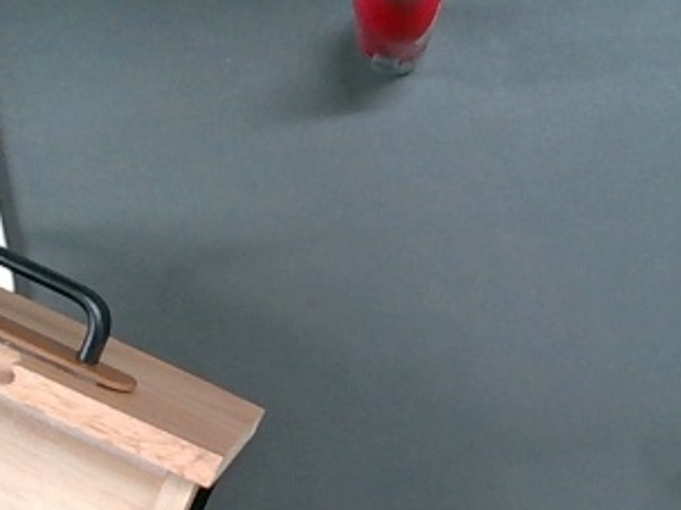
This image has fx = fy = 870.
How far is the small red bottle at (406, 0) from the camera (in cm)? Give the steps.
Actual size ≈ 4.9 cm
Edges: (353, 0), (439, 0)
Size in pixels = 439 − 353 = 86 px
Depth = focal length × actual size / size in pixels = 870 × 4.9 / 86 = 49.6 cm
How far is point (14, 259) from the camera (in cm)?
38.0
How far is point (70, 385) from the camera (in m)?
0.355
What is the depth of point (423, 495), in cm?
67.2
